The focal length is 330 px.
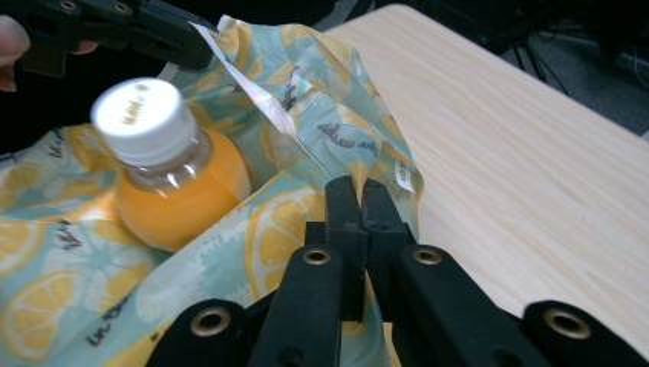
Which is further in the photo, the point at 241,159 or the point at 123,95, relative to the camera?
the point at 241,159

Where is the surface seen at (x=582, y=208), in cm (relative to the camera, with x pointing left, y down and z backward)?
(-21.8, 2.2, -27.8)

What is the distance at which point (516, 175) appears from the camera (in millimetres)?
299

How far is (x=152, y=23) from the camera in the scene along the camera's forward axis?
6.32 inches

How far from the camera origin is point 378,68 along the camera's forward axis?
390 millimetres

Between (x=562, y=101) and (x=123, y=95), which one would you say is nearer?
(x=123, y=95)

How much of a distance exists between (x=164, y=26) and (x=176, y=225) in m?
0.10

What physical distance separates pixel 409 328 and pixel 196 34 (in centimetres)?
16.9

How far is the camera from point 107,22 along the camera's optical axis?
149 mm

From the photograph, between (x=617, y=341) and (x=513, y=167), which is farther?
(x=513, y=167)

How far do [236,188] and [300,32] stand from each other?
10.0 centimetres

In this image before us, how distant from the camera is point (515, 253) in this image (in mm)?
257

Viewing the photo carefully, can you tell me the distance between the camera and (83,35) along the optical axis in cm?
14.0

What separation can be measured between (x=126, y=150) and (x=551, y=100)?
402mm

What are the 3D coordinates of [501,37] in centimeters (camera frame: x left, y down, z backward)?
(-71.3, -58.6, -132.8)

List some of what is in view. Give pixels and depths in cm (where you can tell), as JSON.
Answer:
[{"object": "cloth", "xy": [337, 115]}, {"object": "white-capped bottle", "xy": [164, 179], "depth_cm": 12.6}]

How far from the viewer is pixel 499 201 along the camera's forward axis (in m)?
0.28

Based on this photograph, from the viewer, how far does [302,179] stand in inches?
5.19
